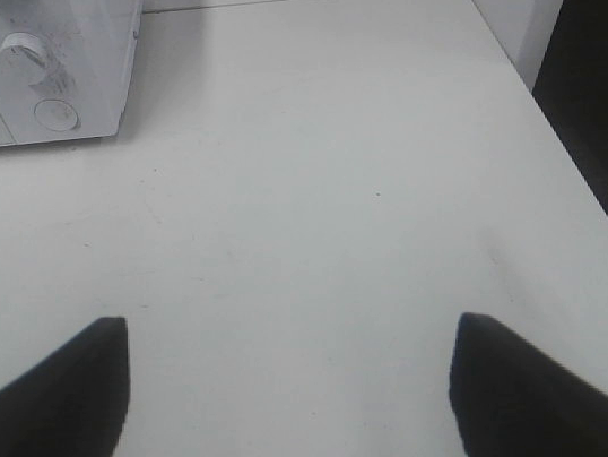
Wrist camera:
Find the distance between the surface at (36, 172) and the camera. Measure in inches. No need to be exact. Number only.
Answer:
20
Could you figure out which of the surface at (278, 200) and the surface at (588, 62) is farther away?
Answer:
surface at (588, 62)
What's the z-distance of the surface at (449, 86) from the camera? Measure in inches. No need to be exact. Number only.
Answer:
23
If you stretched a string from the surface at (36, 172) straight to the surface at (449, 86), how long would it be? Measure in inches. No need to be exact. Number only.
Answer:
16
